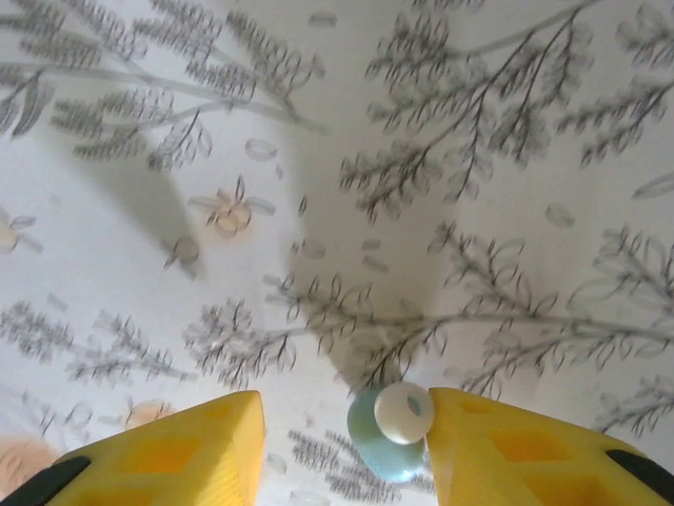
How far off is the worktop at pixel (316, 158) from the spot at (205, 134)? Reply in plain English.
Around 0.024 m.
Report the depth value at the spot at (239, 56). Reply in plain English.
0.080 m, roughly.
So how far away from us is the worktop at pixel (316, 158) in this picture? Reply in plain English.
0.084 m.
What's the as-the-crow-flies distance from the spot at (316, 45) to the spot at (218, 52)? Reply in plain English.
The distance is about 0.020 m.
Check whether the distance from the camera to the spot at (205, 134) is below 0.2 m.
Yep.
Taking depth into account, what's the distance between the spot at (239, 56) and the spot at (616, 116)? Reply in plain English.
~0.071 m
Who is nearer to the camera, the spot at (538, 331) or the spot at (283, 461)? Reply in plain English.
Closer: the spot at (538, 331)
